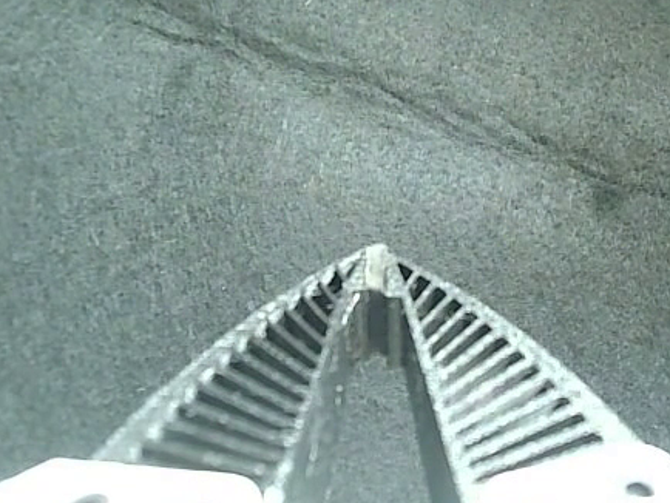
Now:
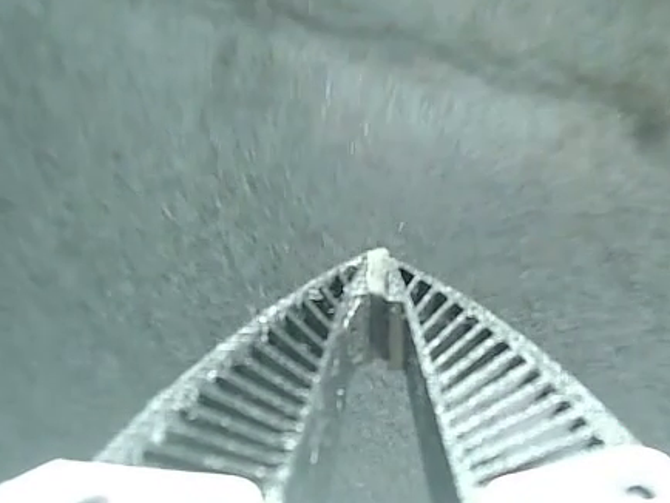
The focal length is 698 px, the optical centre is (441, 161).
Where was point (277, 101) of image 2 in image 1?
[229, 130]
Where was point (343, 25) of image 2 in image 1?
[307, 60]
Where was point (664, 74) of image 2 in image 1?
[622, 142]
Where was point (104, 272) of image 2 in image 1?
[14, 298]
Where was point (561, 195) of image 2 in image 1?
[516, 253]
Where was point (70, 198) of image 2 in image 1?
out of view
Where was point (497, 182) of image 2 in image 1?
[453, 235]
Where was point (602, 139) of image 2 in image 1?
[560, 200]
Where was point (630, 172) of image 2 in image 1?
[586, 235]
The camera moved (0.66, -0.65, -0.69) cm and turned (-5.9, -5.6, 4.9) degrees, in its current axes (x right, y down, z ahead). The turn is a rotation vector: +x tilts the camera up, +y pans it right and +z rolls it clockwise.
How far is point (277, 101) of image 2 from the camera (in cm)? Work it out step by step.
Match in image 1: (229, 130)
Lens distortion: small
Without the rotation = (229, 130) rotated by (5.9, 5.6, -4.9) degrees = (295, 74)
Parallax in y = 74 - 101 = -27 px
Pixels from centre = 74 - 161 = -87 px
Depth = (focal length * move down - pixels from centre * move ahead) / parallax = (698 * (-0.65) - (-87) * (-0.69)) / (-27) = (-453.7 - 60.03) / (-27) = -513.73 / (-27) = 19.0 cm
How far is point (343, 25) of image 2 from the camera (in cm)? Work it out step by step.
Match in image 1: (307, 60)
Lens distortion: small
Without the rotation = (307, 60) rotated by (5.9, 5.6, -4.9) degrees = (363, -4)
Parallax in y = -4 - 25 = -29 px
Pixels from centre = -4 - 161 = -165 px
Depth = (focal length * move down - pixels from centre * move ahead) / parallax = (698 * (-0.65) - (-165) * (-0.69)) / (-29) = (-453.7 - 113.85) / (-29) = -567.55 / (-29) = 19.6 cm
